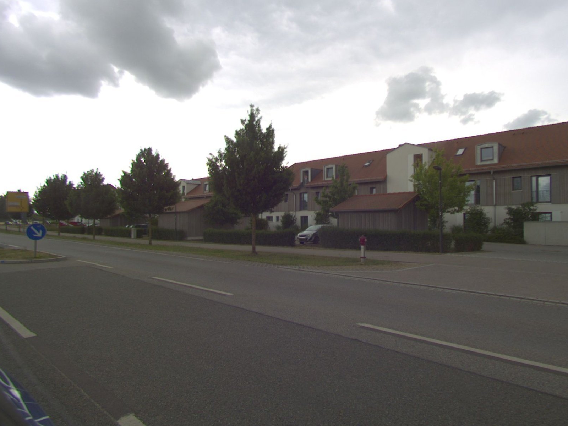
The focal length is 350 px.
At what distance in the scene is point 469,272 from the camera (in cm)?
1084

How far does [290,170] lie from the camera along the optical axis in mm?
19619

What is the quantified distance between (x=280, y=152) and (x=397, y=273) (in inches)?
379

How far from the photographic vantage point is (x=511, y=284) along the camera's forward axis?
874 cm

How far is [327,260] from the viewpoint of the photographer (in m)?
15.9

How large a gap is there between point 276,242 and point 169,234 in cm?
1528

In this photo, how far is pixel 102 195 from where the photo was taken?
113 feet

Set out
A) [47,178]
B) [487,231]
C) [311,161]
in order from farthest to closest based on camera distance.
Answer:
[311,161] > [47,178] > [487,231]

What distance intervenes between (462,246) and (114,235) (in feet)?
135

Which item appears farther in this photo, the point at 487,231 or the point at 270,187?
the point at 487,231

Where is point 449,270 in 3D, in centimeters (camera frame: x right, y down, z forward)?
(542, 182, 1141)

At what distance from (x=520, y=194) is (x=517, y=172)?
1.79 meters

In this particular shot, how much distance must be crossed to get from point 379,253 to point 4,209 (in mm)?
65031

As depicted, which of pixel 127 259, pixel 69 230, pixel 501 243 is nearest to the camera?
pixel 127 259

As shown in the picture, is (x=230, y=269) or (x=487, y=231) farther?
(x=487, y=231)

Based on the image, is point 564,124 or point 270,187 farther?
point 564,124

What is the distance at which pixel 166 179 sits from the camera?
26440 mm

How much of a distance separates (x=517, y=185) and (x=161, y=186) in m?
28.4

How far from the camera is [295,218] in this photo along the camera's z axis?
150ft

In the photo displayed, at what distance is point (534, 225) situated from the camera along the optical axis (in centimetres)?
2538

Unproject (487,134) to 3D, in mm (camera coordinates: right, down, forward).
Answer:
(20266, -7634, 34730)

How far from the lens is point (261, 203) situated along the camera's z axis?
17516mm

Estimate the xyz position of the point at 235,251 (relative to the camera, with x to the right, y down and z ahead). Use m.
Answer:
(-2.95, 2.30, 21.60)
